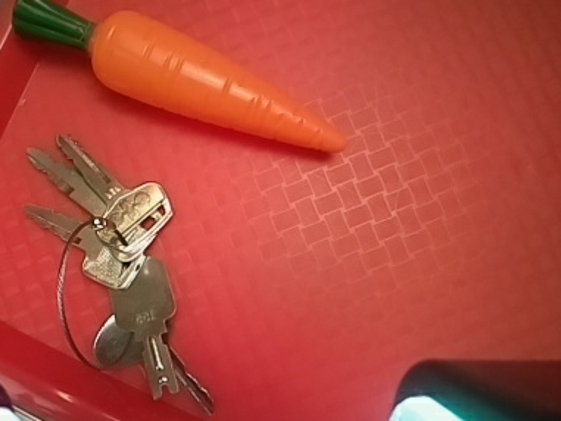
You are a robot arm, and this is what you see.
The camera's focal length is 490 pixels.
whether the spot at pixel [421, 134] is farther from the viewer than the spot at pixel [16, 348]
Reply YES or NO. YES
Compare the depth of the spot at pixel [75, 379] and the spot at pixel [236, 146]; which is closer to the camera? the spot at pixel [75, 379]
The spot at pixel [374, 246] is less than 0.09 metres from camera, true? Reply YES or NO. NO
